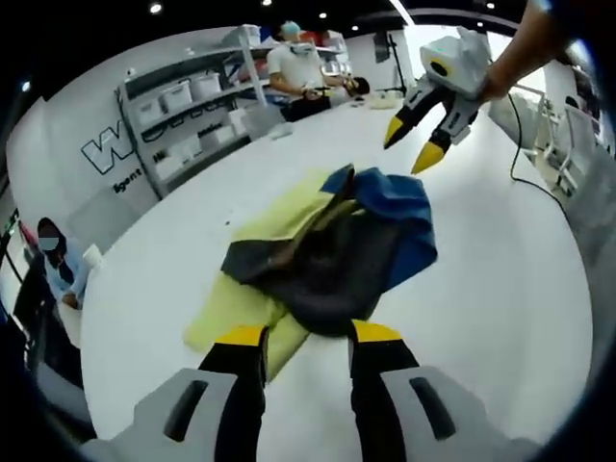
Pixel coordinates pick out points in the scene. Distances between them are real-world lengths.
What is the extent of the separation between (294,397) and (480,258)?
0.220 meters

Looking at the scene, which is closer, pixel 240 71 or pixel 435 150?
pixel 435 150

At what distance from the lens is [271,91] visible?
9.102ft

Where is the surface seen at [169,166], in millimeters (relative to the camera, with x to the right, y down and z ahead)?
(-1319, -598, 1496)

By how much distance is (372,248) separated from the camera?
199mm

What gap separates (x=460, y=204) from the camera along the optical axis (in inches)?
9.11

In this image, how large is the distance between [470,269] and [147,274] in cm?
48.9

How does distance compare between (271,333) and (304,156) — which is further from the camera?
(304,156)

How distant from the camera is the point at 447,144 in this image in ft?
0.607

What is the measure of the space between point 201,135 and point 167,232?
7.806 ft

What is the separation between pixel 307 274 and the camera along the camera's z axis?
182mm

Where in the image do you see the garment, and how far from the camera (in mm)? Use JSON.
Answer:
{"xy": [327, 255], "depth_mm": 196}

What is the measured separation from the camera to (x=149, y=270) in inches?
11.66

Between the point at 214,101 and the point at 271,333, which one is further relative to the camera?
the point at 214,101

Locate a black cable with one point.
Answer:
(515, 166)

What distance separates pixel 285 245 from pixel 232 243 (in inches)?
2.46

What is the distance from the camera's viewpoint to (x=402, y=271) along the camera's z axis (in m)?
0.182

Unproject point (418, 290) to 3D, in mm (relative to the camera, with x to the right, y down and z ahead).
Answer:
(97, 54, 163)

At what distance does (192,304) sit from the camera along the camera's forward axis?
21.2 cm
